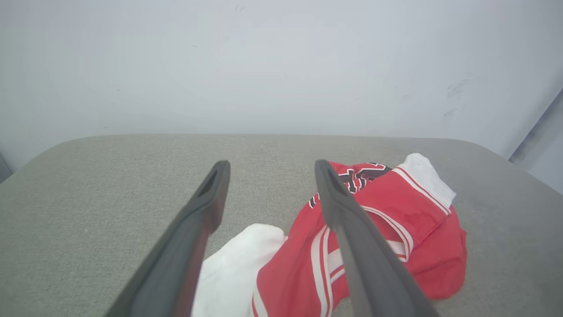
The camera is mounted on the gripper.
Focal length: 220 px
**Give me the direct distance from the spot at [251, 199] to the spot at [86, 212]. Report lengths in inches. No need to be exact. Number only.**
8

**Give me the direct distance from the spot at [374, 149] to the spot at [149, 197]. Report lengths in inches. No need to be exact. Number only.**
17

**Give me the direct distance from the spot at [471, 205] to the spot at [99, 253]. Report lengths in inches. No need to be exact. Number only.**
21

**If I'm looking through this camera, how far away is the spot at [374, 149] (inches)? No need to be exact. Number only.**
19

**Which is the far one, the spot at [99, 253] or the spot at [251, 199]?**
spot at [251, 199]

